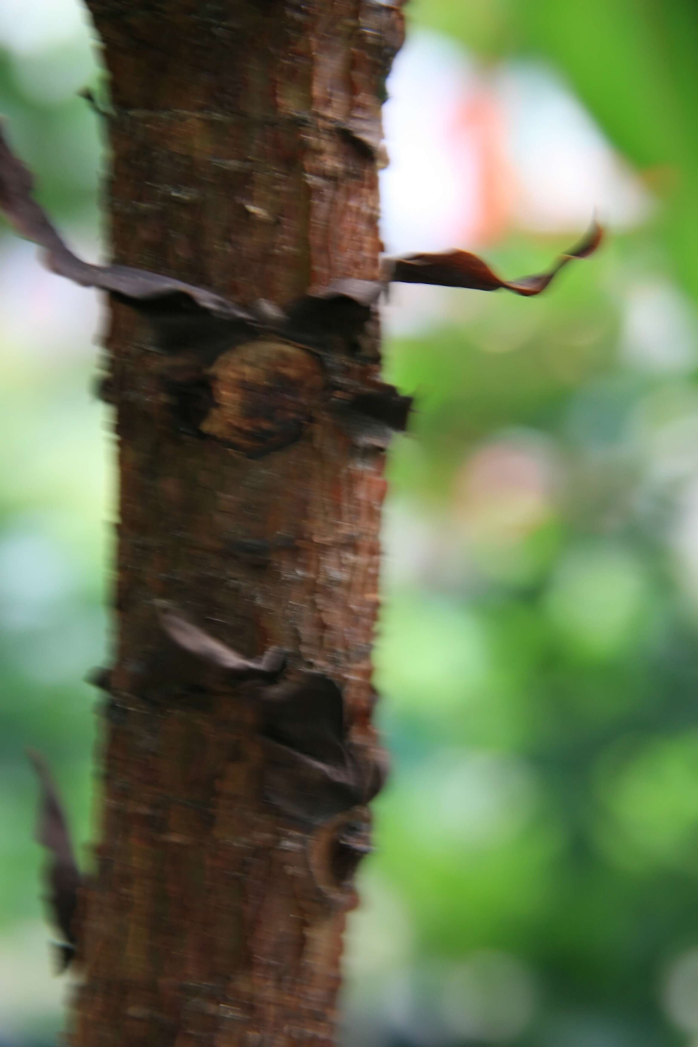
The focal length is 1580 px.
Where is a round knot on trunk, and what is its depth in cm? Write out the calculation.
Location: (262, 396)
Edges: (216, 439), (308, 352)
Size in the image = √((308 − 216)² + (439 − 352)²) = 127 px
Actual size ≈ 1.9 cm
Distance = focal length × actual size ÷ size in the image = 1580 × 1.9 ÷ 127 = 23.6 cm
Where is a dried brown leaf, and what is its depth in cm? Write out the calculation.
Location: (479, 269)
Edges: (385, 275), (595, 250)
Size in the image = √((595 − 385)² + (275 − 250)²) = 211 px
Actual size ≈ 3.3 cm
Distance = focal length × actual size ÷ size in the image = 1580 × 3.3 ÷ 211 = 24.7 cm
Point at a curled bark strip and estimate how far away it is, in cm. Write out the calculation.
Location: (59, 858)
Edges: (38, 753), (69, 962)
Size in the image = √((69 − 38)² + (962 − 753)²) = 211 px
Actual size ≈ 3.6 cm
Distance = focal length × actual size ÷ size in the image = 1580 × 3.6 ÷ 211 = 27.0 cm
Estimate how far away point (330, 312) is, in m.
0.24
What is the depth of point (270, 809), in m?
0.25
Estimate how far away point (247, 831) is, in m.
0.25
